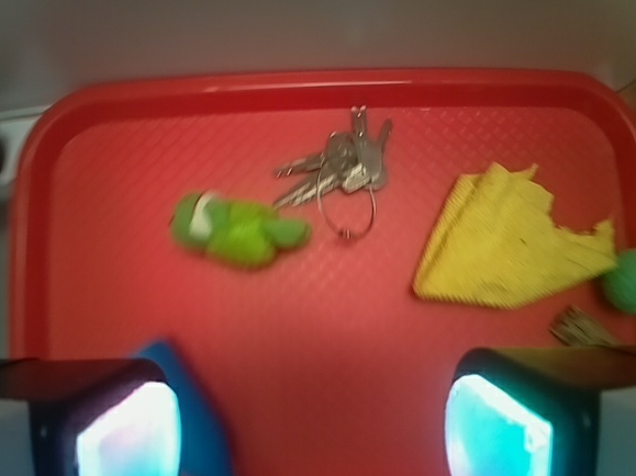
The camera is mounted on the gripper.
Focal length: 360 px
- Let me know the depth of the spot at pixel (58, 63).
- 213 millimetres
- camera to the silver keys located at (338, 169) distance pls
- 236 millimetres
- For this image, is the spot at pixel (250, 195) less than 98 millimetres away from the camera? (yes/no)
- no
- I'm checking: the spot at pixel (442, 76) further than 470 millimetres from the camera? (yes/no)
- no
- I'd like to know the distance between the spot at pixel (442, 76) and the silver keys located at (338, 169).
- 91 millimetres
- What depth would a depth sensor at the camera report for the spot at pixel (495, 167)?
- 223 millimetres
